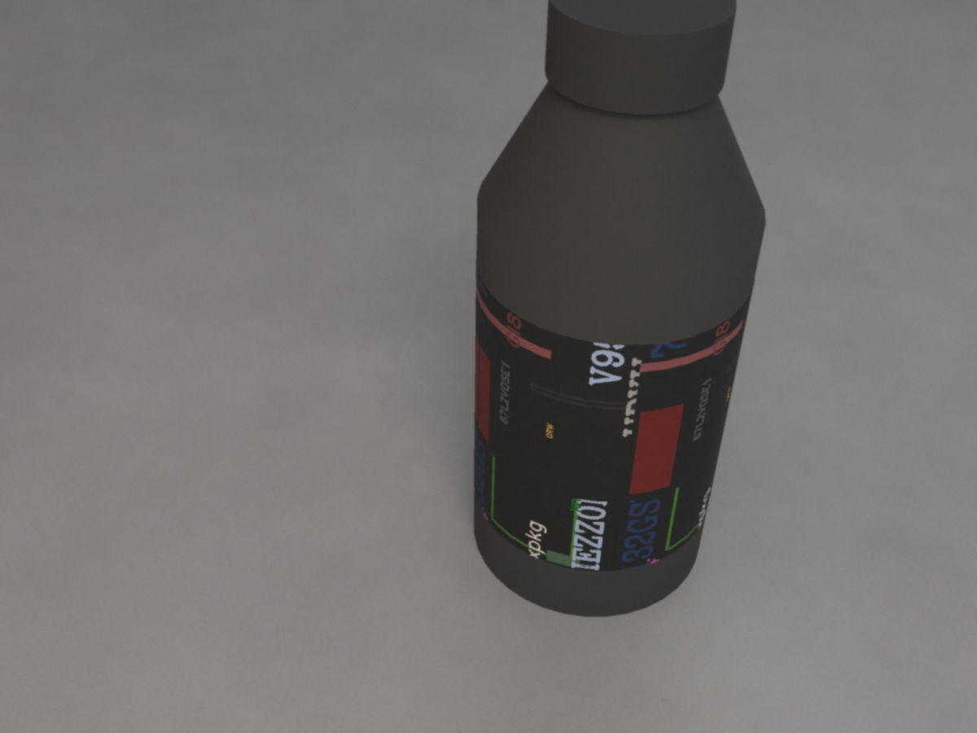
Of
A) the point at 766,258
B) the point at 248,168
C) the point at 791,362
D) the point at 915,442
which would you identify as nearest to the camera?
the point at 915,442

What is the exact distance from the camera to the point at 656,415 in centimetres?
20.1

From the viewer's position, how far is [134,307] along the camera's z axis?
1.046 ft

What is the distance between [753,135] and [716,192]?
23.8 centimetres

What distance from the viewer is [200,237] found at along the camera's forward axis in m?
0.35

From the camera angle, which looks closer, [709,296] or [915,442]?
[709,296]

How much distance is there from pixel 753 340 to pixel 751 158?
106mm

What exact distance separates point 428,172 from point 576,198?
8.18 inches

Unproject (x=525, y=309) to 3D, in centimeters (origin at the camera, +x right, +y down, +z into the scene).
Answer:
(0.6, -1.0, 19.3)

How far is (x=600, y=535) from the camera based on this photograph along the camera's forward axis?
220 mm

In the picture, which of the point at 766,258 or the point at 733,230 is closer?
the point at 733,230

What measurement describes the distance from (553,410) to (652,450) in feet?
0.07

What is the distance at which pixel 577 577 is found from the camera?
0.750ft

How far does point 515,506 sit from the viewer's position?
0.735 ft

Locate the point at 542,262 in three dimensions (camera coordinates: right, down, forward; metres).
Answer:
(0.009, -0.017, 0.185)

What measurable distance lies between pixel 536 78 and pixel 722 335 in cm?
26.8

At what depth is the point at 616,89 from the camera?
0.17m

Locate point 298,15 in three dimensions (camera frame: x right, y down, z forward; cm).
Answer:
(-8.4, -15.4, 48.6)

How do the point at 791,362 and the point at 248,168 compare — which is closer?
the point at 791,362

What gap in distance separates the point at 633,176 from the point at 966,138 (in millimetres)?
281

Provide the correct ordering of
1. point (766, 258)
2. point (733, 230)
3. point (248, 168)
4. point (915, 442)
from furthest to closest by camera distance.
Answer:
point (248, 168)
point (766, 258)
point (915, 442)
point (733, 230)

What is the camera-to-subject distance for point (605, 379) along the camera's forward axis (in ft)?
0.64

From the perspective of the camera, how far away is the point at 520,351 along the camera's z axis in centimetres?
19.9
